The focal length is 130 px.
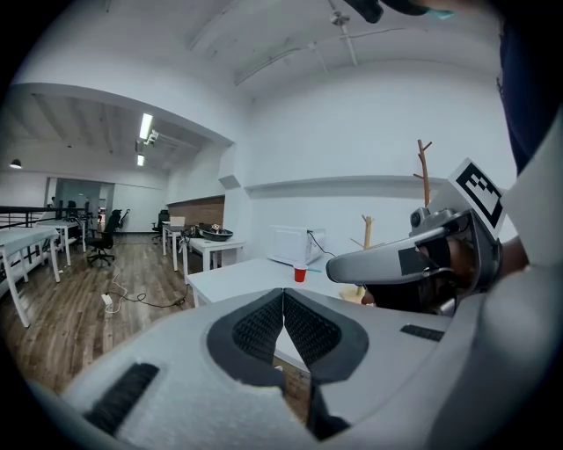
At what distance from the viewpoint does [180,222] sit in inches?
98.93

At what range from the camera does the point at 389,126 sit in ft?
2.767

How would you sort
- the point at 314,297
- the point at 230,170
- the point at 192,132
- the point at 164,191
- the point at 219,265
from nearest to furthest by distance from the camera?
the point at 314,297 < the point at 230,170 < the point at 219,265 < the point at 192,132 < the point at 164,191

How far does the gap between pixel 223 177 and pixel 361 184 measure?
177.0 cm

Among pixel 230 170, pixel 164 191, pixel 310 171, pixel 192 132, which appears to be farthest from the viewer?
pixel 164 191

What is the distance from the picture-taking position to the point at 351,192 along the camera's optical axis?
46.43 inches

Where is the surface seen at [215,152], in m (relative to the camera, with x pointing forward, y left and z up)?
(2.463, 1.385, 1.498)

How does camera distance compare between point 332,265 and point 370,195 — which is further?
point 370,195

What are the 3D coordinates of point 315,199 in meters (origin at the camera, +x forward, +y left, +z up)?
(1.385, -0.359, 0.248)

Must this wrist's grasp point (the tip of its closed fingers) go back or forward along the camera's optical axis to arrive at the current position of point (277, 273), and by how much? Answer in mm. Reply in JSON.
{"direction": "forward", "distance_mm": 605}

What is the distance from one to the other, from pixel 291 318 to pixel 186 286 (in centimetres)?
222.4

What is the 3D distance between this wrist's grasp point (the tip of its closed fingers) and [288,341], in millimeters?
286

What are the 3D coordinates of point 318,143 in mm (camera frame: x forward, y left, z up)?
(1221, -381, 815)

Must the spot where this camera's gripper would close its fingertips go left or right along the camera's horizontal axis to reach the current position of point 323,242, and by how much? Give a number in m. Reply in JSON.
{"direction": "right", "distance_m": 0.314}

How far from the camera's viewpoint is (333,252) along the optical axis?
4.085ft

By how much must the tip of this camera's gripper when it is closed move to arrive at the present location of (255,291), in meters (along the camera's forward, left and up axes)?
(0.397, 0.115, -0.227)

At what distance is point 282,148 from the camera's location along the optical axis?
1.463m

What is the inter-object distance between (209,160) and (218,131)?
135.9 centimetres

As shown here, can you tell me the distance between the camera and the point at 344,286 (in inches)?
22.70

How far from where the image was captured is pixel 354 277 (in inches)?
3.84

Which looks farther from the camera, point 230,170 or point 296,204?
point 230,170

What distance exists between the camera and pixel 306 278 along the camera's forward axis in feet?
2.207

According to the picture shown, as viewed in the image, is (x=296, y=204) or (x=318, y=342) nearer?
(x=318, y=342)

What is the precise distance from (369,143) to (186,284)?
2816mm

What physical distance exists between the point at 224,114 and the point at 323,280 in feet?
7.282

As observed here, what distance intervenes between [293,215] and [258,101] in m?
2.045

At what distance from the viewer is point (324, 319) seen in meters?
0.064
